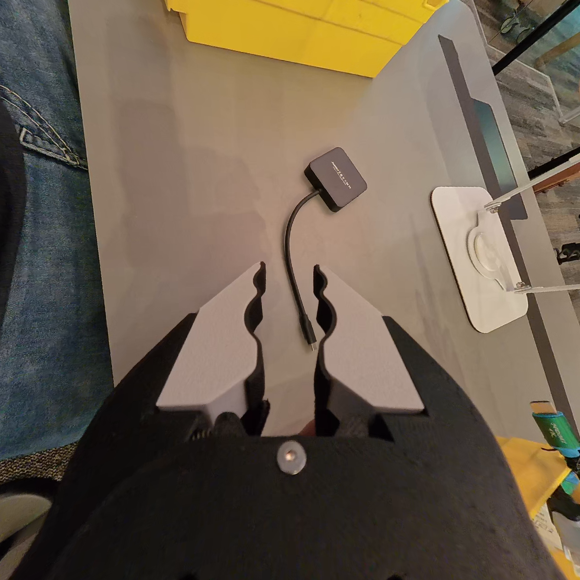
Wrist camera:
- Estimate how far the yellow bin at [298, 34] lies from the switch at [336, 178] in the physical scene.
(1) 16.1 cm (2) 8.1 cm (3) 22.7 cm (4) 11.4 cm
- 1
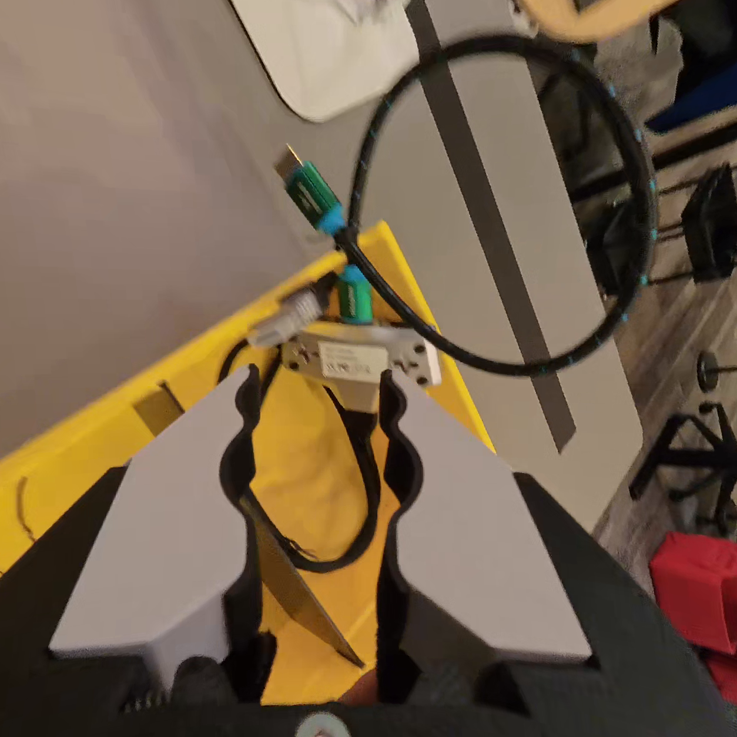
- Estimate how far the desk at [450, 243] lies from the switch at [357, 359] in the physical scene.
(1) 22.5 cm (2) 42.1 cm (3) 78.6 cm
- 1
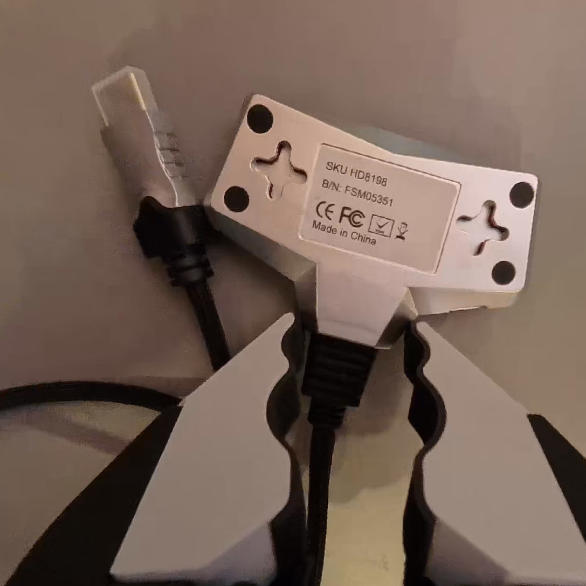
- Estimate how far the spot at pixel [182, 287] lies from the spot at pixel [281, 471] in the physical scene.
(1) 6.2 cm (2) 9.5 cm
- 2
